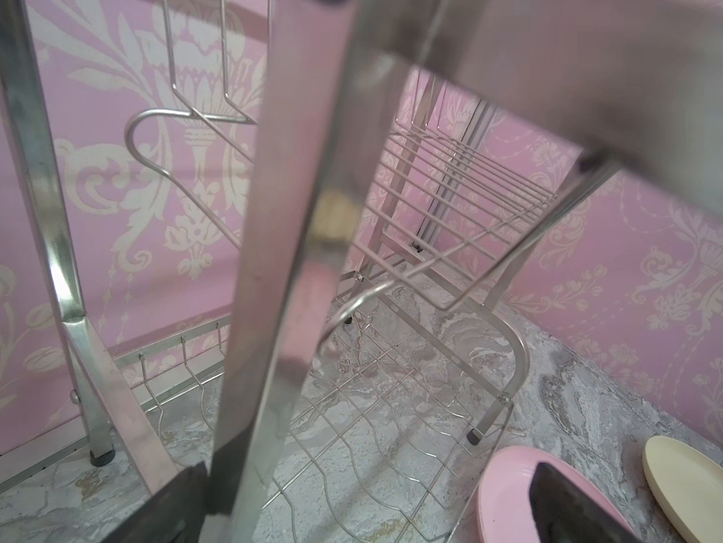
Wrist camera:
<question>Suppose you drive the end effector forward by 30 centimetres. Would you still come up short of the pink plate seen at x=505, y=520? Write 1 for yes and 0 for no.</question>
<answer>0</answer>
<question>Is the pink plate seen at x=505, y=520 leftward or rightward of the gripper?</question>
<answer>Right.</answer>
